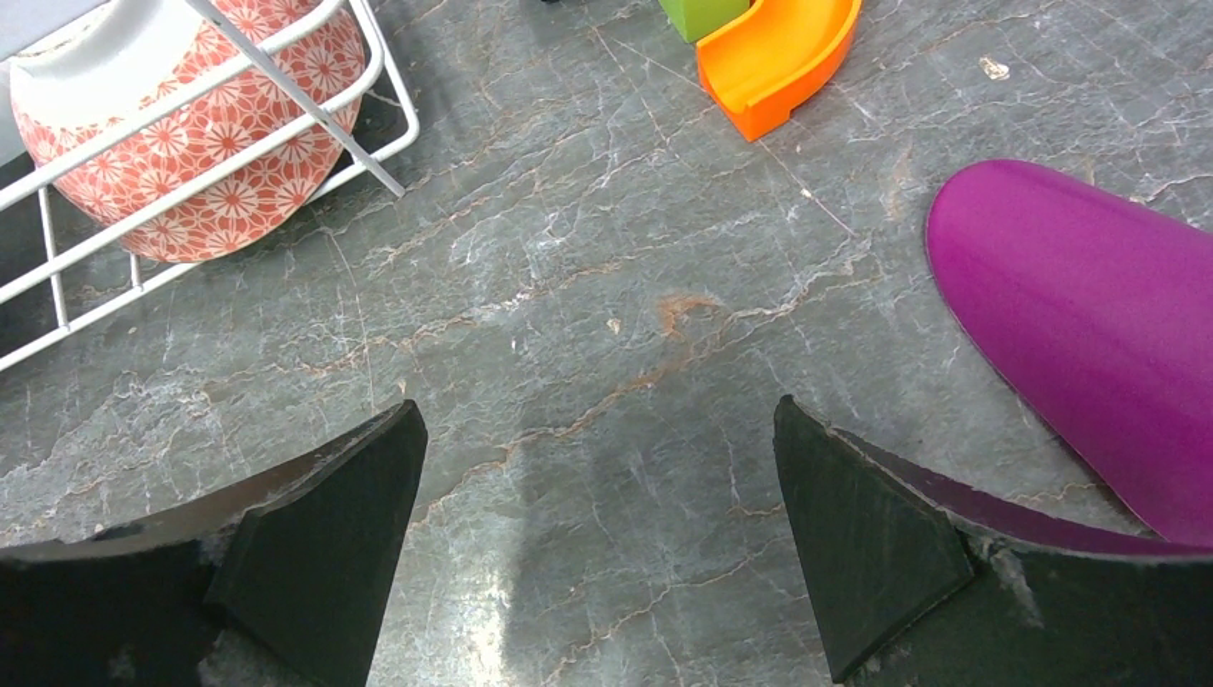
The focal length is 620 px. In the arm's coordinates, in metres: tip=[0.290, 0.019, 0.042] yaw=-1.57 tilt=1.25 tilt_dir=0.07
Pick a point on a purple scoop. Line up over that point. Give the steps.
Purple scoop: at (1072, 272)
Where the gripper would land: (622, 442)
Error right in the image ~ 0.114 m
Error up in the image ~ 0.031 m
Image right, in the arm's axes = (cos(yaw), sin(yaw)) = (cos(-1.57), sin(-1.57)) = (0.001, -1.000)
Image up, in the arm's axes = (-sin(yaw), cos(yaw)) = (1.000, 0.001)
Move = error right * image right + error up * image up = 0.114 * (0.001, -1.000) + 0.031 * (1.000, 0.001) = (0.031, -0.114) m
Target = tip + move = (0.290, 0.019) + (0.031, -0.114) = (0.321, -0.095) m
Length of the move = sqrt(0.031**2 + (-0.114)**2) = 0.118 m
Lined up to begin with (within 0.02 m)? 0.118 >= 0.02, so no
